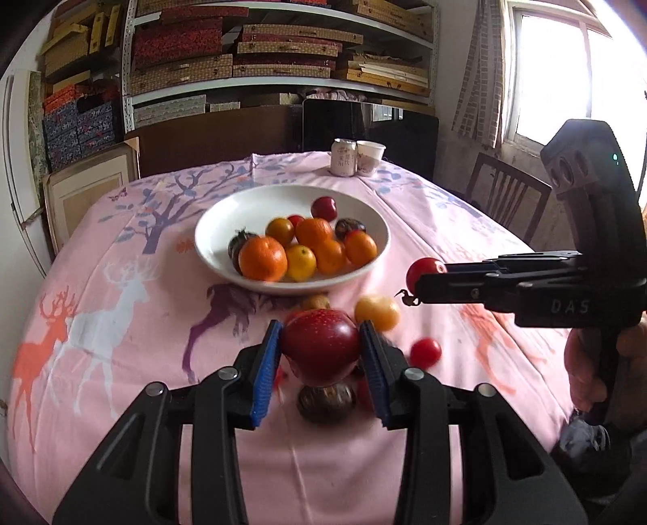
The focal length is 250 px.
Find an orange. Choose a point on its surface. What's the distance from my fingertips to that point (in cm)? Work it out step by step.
Where the fingertips would meet: at (319, 331), depth ≈ 13.1 cm
Orange: at (261, 257), depth ≈ 22.1 cm
Ahead = object depth - fingertip depth = 22.1 - 13.1 = 9.0 cm
Right of the fingertips ≈ -5.2 cm
Down from the fingertips ≈ -4.2 cm
Total distance = sqrt(ahead^2 + right^2 + down^2) = sqrt(9.0^2 + (-5.2)^2 + (-4.2)^2) = 11.2 cm
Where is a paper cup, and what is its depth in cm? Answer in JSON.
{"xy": [369, 152], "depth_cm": 56.3}
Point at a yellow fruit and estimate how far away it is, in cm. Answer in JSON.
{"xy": [302, 263], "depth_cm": 25.2}
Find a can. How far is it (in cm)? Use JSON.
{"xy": [342, 150], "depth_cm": 55.6}
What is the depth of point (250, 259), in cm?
22.1
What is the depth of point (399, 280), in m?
0.294
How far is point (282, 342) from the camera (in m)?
0.110
